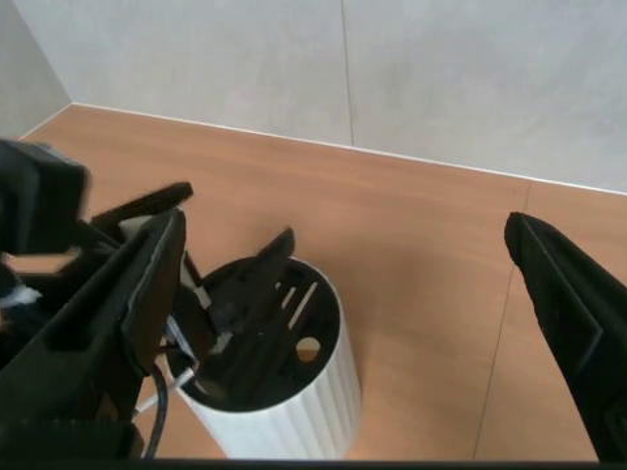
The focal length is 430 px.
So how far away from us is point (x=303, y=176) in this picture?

32.4 in

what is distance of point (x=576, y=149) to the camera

25.5 in

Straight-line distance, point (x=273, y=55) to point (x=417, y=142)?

11.7 in

